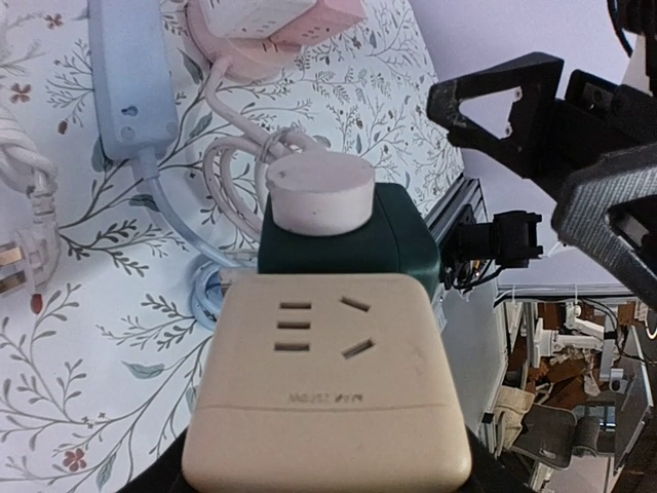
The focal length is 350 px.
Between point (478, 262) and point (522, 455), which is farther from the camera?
point (522, 455)

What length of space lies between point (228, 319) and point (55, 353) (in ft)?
0.492

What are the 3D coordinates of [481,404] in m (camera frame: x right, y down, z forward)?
(0.360, 0.372, 0.691)

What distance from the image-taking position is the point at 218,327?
0.260 feet

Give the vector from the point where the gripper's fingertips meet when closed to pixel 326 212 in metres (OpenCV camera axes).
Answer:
(0.000, -0.061, 0.008)

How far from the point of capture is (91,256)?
0.171 m

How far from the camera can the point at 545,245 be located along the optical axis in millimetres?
446

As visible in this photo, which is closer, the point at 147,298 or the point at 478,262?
the point at 147,298

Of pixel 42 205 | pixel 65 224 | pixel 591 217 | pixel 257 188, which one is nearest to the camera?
pixel 591 217

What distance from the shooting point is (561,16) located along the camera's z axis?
0.438 meters

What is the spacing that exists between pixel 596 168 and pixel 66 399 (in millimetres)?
252

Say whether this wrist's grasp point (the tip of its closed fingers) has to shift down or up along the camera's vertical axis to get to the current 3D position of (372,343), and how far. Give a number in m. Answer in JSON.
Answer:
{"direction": "up", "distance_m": 0.031}

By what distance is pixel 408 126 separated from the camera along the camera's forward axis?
46.9 centimetres

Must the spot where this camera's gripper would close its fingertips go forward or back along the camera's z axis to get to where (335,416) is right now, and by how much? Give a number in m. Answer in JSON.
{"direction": "back", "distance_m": 0.034}

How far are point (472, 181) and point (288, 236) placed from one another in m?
0.678

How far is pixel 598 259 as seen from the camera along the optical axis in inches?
3.04

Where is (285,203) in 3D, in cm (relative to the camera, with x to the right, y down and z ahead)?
(-1.2, -1.1, 10.3)

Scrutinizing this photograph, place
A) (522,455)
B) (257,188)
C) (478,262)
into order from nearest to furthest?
(257,188) < (478,262) < (522,455)

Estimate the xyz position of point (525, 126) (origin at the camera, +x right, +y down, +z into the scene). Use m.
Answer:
(0.099, -0.057, 0.148)

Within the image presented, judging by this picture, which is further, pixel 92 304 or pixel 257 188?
pixel 257 188

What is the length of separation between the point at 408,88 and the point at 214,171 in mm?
377

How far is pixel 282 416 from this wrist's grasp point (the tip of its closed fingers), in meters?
0.041

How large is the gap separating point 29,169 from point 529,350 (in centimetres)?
150.6

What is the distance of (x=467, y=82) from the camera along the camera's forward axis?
0.126 meters

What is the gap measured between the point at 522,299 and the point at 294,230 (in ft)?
2.660

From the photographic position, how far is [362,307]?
0.274 ft

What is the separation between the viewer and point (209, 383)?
6.5 cm
